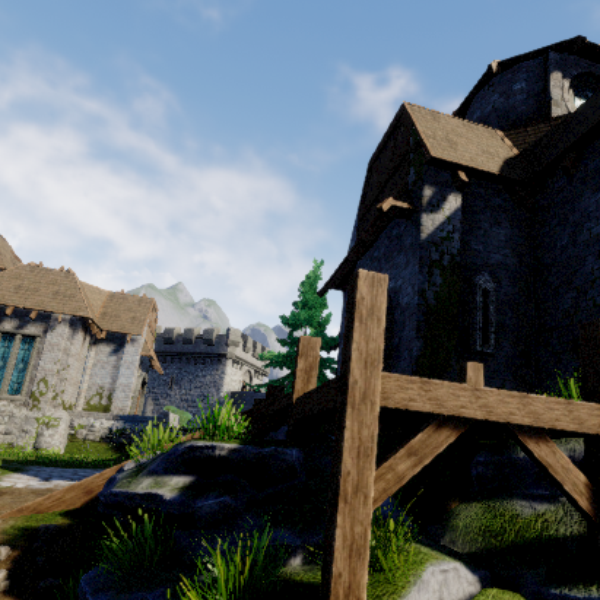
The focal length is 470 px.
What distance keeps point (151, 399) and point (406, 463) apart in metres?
53.4

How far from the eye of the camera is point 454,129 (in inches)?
508

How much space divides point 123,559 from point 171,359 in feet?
167

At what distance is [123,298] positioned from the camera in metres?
34.1

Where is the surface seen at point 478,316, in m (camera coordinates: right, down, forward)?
(4.02, 0.38, 10.10)

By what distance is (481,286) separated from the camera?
10347mm

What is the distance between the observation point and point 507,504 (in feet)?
19.1

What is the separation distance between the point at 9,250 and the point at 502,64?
34280 mm

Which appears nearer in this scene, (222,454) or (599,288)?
(222,454)

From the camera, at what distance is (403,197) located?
438 inches

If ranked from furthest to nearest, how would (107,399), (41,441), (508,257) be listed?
(107,399)
(41,441)
(508,257)

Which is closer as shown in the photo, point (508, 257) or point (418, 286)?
point (418, 286)

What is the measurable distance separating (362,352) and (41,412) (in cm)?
2743

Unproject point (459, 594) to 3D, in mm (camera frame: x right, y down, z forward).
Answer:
(1665, 3078, 4496)

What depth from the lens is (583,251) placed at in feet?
30.5

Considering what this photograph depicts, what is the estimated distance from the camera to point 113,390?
1218 inches

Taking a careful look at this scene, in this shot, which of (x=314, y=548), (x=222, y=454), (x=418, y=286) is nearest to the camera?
(x=314, y=548)

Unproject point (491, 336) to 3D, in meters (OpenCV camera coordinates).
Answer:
(4.30, 0.84, 10.02)

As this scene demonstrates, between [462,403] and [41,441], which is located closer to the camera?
[462,403]

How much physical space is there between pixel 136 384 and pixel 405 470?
30894 millimetres

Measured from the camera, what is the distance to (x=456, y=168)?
10.8 meters

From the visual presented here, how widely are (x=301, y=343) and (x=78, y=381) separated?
26668 mm

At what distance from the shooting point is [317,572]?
4.52 meters
